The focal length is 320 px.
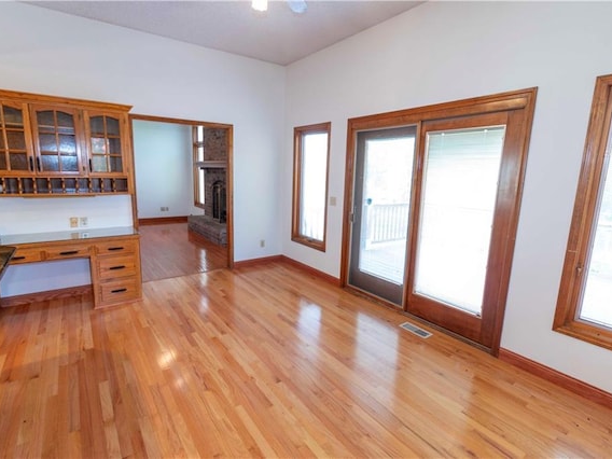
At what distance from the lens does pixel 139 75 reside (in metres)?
3.69

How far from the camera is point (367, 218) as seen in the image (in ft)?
12.8

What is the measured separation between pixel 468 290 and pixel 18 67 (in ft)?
16.0

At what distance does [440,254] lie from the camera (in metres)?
3.17

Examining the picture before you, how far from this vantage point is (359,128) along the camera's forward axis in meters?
3.77

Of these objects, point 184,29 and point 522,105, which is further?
point 184,29

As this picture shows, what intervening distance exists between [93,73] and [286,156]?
107 inches

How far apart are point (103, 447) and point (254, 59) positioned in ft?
15.4

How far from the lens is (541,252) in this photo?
2457mm

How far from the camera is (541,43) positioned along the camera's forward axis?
2.34 metres

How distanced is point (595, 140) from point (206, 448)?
3.07m

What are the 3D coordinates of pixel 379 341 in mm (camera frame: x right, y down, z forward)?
(673, 1027, 2943)

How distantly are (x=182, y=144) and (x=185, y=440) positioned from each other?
8.02 metres

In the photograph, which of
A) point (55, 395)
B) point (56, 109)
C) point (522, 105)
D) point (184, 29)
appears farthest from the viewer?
point (184, 29)

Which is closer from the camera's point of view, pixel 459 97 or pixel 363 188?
pixel 459 97

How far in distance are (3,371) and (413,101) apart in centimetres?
415

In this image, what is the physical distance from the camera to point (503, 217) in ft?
8.68

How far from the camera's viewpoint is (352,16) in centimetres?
328

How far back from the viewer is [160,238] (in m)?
6.65

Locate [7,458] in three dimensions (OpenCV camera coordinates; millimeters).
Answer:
(-1562, 1196, 1574)

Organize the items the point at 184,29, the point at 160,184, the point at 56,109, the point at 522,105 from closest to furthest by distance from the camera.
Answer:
1. the point at 522,105
2. the point at 56,109
3. the point at 184,29
4. the point at 160,184

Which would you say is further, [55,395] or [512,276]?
[512,276]

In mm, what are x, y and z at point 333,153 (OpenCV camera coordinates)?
(353, -998, 4179)
